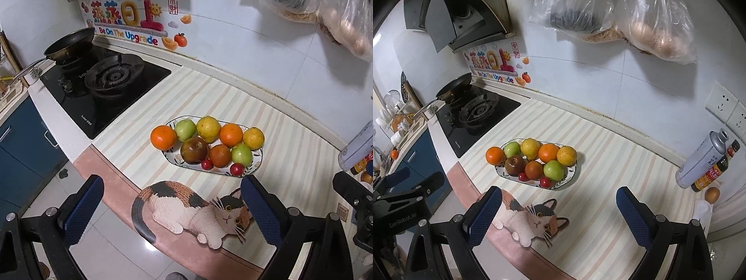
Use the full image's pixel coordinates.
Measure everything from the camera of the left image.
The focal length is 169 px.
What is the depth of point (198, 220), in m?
0.339
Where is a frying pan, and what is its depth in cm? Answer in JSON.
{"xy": [71, 46], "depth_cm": 62.8}
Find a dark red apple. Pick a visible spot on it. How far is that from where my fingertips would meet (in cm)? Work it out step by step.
Where the fingertips would meet: at (171, 170), depth ≈ 13.1 cm
Dark red apple: at (194, 150), depth ≈ 38.0 cm
Forward = object depth - fingertip depth = 38.0 - 13.1 = 24.9 cm
Right of the fingertips ≈ 5.2 cm
Down from the fingertips ≈ 1.9 cm
Straight-line distance = √(forward² + right² + down²) = √(24.9² + 5.2² + 1.9²) = 25.5 cm
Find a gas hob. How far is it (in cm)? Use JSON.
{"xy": [115, 83], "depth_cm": 59.5}
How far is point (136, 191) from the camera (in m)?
0.389
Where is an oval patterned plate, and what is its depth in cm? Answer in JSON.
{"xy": [257, 164], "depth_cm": 38.3}
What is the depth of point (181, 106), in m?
0.542
